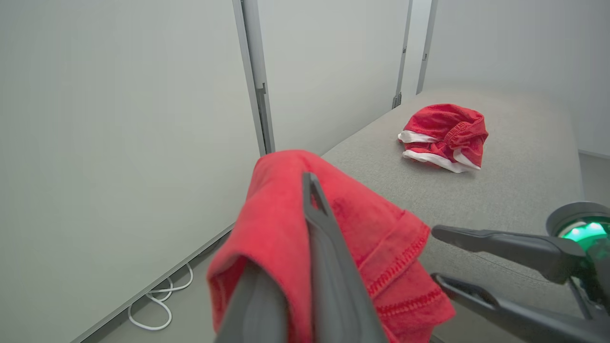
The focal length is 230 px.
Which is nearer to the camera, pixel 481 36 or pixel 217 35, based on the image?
pixel 217 35

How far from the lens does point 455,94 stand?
96.2 centimetres

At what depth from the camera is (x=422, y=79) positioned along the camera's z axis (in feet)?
4.612

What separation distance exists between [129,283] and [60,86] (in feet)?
1.597

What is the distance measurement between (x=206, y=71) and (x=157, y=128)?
0.186m

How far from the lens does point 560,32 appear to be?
0.870 metres

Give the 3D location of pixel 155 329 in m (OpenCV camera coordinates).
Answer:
(-0.401, 0.441, 0.594)

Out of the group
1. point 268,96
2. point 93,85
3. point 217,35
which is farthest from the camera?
point 268,96

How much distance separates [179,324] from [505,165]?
0.891 metres

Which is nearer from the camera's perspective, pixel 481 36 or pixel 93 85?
pixel 93 85

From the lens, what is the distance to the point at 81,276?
0.492m

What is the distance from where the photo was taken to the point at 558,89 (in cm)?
94.2

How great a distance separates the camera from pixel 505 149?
545mm

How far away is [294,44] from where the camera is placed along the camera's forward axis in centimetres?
76.6

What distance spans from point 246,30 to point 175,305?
2.647 ft

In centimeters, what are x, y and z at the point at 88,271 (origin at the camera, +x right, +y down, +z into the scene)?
(-49.2, 24.4, 50.1)

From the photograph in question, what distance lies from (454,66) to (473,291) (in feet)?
4.785

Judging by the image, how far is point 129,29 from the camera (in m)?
0.437

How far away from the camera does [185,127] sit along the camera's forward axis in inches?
22.91

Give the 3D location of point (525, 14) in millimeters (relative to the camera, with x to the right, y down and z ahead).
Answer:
(935, -639, 931)

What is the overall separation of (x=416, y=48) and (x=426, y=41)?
0.069m

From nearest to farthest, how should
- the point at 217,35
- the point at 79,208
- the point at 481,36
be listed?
the point at 79,208
the point at 217,35
the point at 481,36

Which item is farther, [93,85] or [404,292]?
[93,85]
